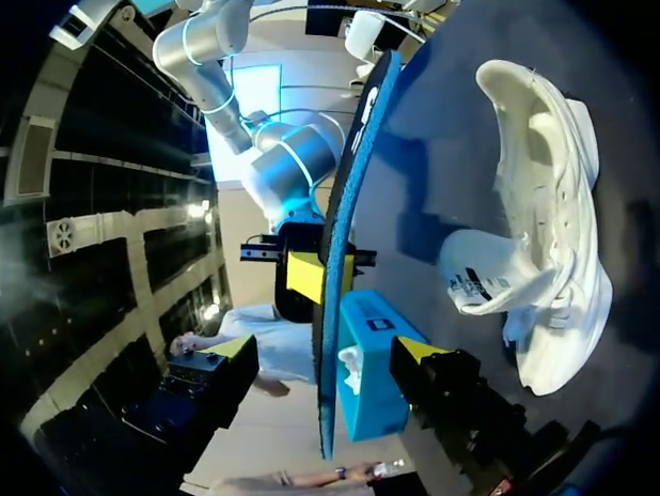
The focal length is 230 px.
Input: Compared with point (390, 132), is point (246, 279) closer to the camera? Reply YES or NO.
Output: NO
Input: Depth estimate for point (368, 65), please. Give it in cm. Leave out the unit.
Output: 153.6
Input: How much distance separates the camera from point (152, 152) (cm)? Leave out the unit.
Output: 320.0
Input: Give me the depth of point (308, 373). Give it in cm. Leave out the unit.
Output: 96.6
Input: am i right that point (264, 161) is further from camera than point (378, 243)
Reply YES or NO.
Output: NO
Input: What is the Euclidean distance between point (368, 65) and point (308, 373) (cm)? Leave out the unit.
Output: 237.6
